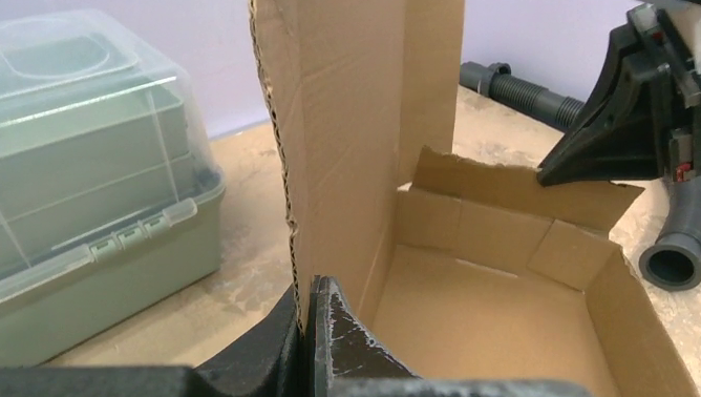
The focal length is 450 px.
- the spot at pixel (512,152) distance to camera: 66.5 centimeters.
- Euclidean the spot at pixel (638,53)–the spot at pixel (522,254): 20.0 centimeters.
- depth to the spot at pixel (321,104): 16.0 centimeters.
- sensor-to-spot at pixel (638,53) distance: 27.0 centimeters.
